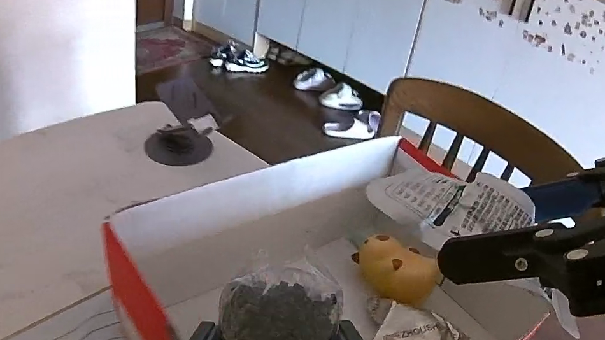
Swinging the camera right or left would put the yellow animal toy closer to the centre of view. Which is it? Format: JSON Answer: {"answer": "right"}
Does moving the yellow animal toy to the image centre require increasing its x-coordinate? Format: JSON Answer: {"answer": "no"}
